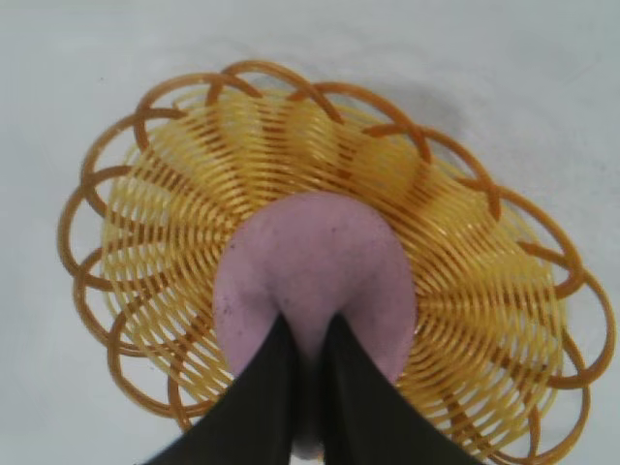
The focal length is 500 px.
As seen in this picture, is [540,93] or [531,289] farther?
[540,93]

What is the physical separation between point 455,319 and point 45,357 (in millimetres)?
170

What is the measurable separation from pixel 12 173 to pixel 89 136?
0.037 metres

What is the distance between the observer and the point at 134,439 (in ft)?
0.698

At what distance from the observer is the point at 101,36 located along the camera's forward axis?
0.198 m

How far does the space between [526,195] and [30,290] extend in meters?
0.204

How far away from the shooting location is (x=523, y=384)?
167mm

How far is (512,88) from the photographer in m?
0.185

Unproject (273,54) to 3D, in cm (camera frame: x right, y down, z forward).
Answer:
(-1.5, -6.5, 19.2)

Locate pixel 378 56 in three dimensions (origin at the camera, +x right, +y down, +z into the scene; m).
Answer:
(0.025, -0.063, 0.189)

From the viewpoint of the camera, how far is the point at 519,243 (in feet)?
0.526

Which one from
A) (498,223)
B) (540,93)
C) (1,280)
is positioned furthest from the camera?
(1,280)

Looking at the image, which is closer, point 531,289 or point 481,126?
point 531,289

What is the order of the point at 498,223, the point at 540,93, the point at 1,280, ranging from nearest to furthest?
the point at 498,223 → the point at 540,93 → the point at 1,280

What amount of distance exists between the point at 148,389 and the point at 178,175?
9.7 cm

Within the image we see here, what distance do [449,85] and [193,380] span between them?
14.2 cm

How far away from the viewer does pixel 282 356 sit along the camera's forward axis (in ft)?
0.321

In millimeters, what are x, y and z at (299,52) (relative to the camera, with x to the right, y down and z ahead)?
(-5, -65, 191)

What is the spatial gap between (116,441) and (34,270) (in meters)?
0.080

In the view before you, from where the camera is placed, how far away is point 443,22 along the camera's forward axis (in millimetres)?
185

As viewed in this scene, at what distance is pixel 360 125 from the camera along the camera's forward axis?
0.518 feet

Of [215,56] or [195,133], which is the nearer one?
[195,133]

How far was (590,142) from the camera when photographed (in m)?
0.184
